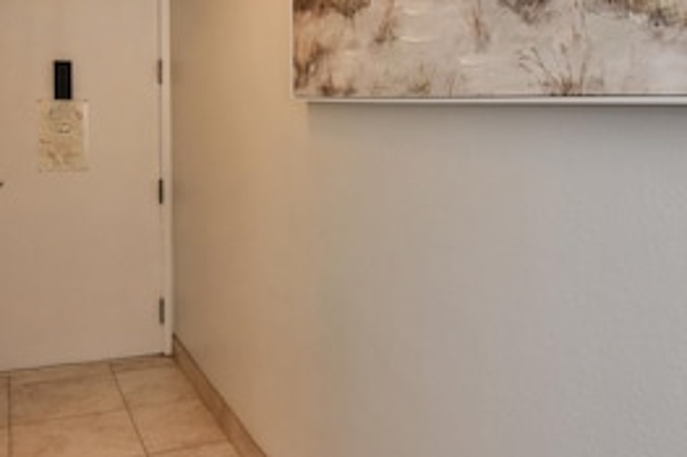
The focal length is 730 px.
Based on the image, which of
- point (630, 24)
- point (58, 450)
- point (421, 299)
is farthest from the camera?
point (58, 450)

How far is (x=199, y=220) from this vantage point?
327 cm

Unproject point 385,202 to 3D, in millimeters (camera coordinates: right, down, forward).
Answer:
(96, -69, 1705)

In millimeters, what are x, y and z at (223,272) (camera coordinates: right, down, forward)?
(-487, 164, 2985)

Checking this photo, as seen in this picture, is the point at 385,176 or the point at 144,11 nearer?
the point at 385,176

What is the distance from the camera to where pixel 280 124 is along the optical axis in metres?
2.28

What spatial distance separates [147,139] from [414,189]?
2428 millimetres

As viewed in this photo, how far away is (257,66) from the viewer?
2452mm

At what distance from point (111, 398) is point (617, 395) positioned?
2.68 meters

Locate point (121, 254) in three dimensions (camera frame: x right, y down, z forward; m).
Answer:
(-1.13, 0.11, 3.72)

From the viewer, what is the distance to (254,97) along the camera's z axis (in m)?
2.50

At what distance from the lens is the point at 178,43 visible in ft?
11.3

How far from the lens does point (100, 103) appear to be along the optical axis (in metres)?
3.56

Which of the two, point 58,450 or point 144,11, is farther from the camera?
point 144,11

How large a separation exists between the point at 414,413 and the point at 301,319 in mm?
636

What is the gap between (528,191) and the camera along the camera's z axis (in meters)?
1.24

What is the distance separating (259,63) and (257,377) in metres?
1.09

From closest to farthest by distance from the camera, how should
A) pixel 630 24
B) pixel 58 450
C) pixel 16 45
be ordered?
pixel 630 24 → pixel 58 450 → pixel 16 45

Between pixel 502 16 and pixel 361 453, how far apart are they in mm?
1187

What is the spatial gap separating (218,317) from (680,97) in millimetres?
2436

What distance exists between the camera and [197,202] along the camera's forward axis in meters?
3.29

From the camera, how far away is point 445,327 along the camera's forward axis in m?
1.51
